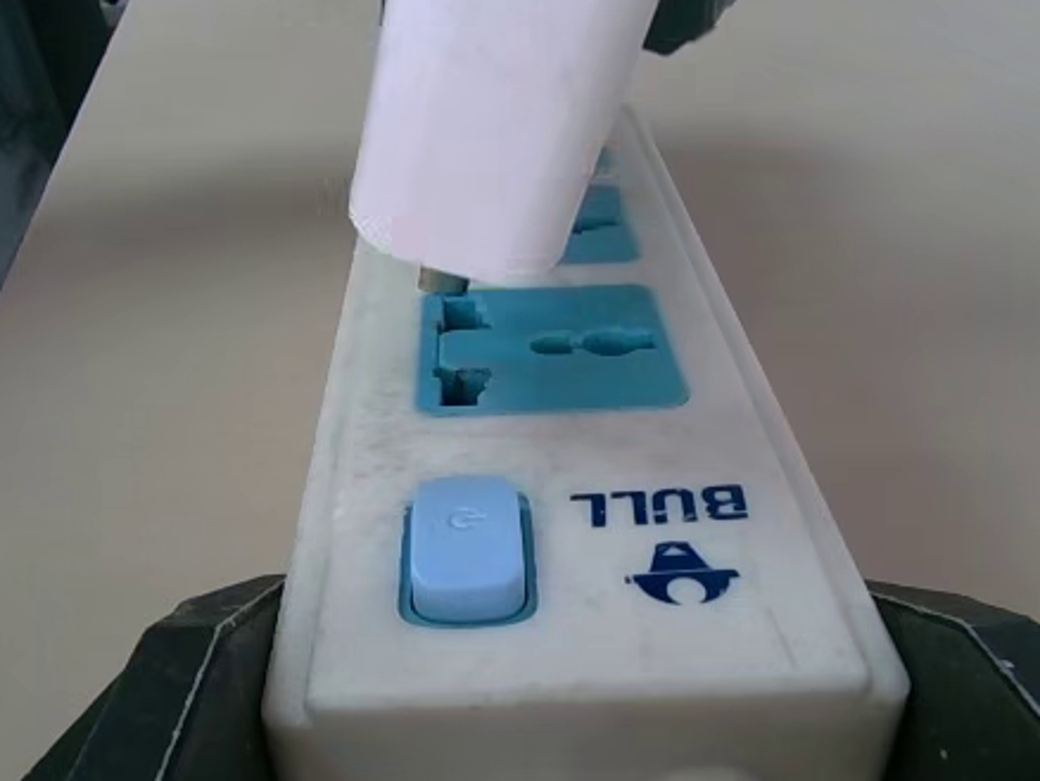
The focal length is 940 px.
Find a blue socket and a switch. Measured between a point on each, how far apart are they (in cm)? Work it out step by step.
Blue socket: pixel (554, 350), depth ≈ 12.3 cm
Switch: pixel (461, 549), depth ≈ 8.8 cm
Offset across the image ≈ 2.7 cm
Depth offset = 12.3 − 8.8 = 3.5 cm
Total distance = √(offset across the image² + depth offset²) = √(2.7² + 3.5²) = 4.4 cm
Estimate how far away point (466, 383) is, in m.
0.118
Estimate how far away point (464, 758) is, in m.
0.081
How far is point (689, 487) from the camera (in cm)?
9.7
